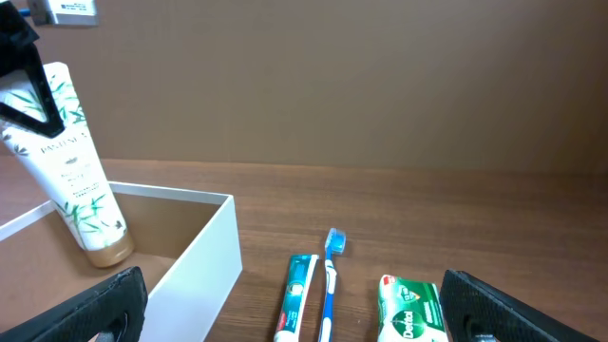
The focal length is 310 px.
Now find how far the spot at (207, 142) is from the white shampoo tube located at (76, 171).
~13.7 in
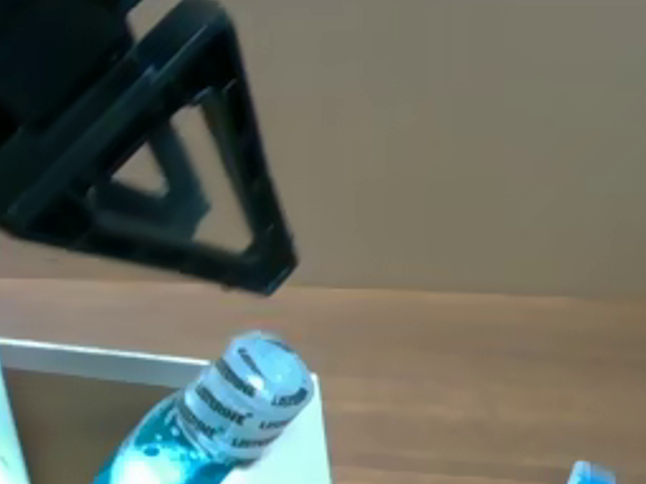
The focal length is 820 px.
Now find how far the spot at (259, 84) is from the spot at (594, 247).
~10.6 in
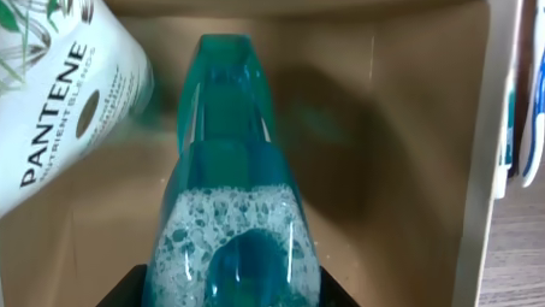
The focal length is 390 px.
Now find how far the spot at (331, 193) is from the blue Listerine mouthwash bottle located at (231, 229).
~7.4 in
